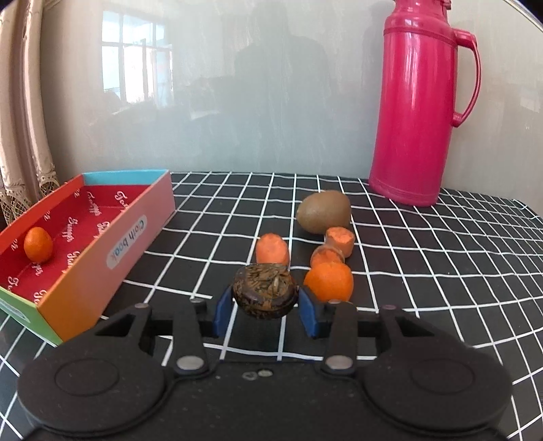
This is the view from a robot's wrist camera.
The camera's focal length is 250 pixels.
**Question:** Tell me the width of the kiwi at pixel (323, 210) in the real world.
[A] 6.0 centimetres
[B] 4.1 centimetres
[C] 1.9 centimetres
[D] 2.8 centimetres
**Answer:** B

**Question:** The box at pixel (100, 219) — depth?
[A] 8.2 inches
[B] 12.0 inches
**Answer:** B

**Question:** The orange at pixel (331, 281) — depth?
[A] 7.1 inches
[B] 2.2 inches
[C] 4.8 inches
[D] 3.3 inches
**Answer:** A

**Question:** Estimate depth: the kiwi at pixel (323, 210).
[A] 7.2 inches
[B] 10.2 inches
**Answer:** B

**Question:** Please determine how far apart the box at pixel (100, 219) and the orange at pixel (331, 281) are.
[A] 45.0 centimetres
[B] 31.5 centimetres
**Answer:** B

